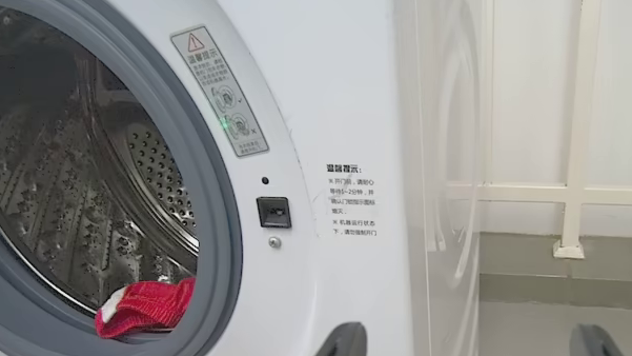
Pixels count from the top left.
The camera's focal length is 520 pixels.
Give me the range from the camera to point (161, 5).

From the viewpoint of this photo, point (161, 5) is 0.355 meters away.

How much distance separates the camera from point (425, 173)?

The camera is separated from point (425, 173) by 0.345 meters.

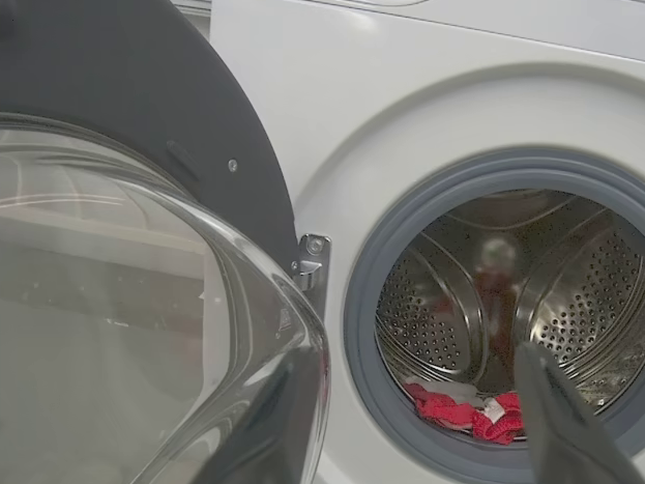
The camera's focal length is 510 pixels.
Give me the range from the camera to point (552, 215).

From the viewpoint of this photo, point (552, 215) is 0.673 meters away.

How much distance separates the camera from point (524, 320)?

The camera is separated from point (524, 320) by 0.751 meters.

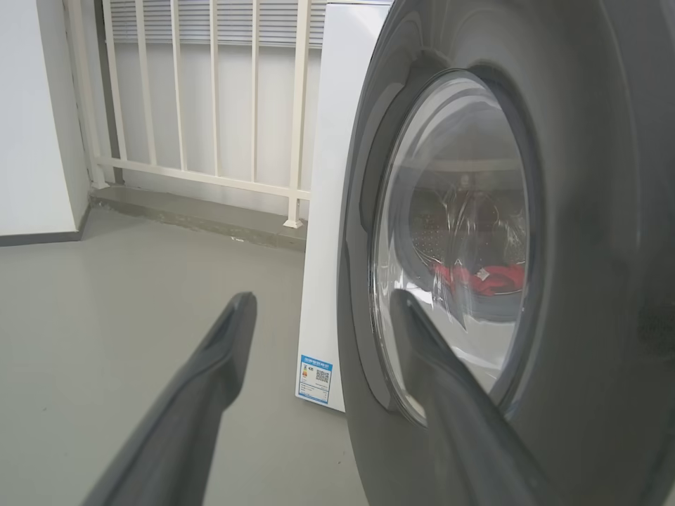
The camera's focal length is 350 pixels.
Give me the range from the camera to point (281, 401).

From the viewpoint of this photo, point (281, 401) is 0.713 meters away.

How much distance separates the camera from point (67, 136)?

The camera is separated from point (67, 136) by 1.249 meters.

